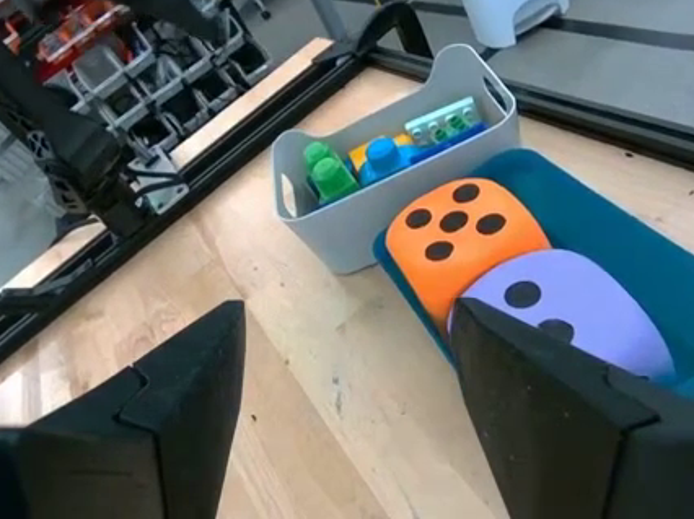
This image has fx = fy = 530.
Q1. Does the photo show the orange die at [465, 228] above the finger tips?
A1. Yes.

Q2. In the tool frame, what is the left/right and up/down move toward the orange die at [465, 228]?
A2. 89 millimeters right, then 52 millimeters down.

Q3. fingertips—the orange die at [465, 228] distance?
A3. About 218 millimeters.

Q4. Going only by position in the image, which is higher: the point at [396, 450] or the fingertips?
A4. The fingertips.

